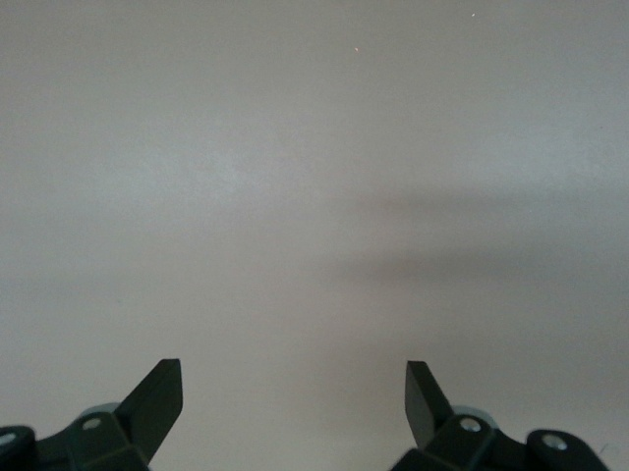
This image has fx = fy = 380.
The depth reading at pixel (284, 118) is 20.0 inches.
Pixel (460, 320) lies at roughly 21.4 inches from the camera.
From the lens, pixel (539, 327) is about 21.2 inches away.
